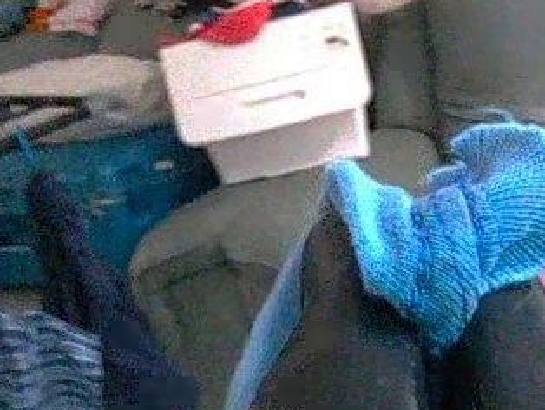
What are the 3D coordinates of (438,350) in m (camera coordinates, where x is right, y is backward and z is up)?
(0.016, -0.068, -0.014)

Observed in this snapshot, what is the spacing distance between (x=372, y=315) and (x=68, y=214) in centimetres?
87.7

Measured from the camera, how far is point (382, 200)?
7.9 cm

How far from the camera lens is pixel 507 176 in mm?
74

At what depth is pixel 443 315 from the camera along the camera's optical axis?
67 mm

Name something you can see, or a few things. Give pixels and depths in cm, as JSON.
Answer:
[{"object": "cloth", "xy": [474, 219], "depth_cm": 7.1}]

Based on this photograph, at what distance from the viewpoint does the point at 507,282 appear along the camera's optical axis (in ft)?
0.228

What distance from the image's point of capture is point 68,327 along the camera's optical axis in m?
0.795

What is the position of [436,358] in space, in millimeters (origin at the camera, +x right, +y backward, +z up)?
(16, -68, -15)

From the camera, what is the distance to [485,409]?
2.39 inches

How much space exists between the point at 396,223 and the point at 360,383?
0.019 m

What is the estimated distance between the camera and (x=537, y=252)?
0.071m

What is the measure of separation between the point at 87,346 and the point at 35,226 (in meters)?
0.218

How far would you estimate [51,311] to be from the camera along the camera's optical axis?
36.76 inches
